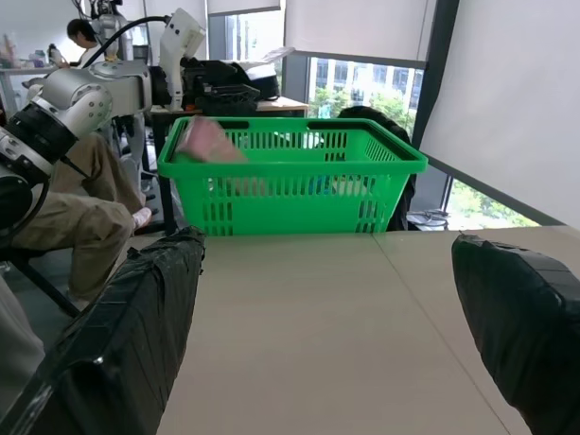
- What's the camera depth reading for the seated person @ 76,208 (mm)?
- 1007 mm
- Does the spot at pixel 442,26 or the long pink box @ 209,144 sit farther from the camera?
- the spot at pixel 442,26
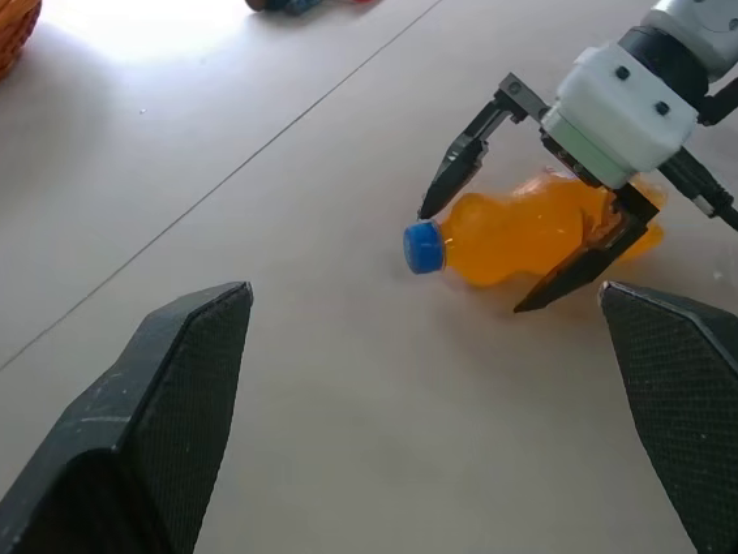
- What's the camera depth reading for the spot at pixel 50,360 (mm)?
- 266 mm
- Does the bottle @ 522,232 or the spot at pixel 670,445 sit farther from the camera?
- the bottle @ 522,232
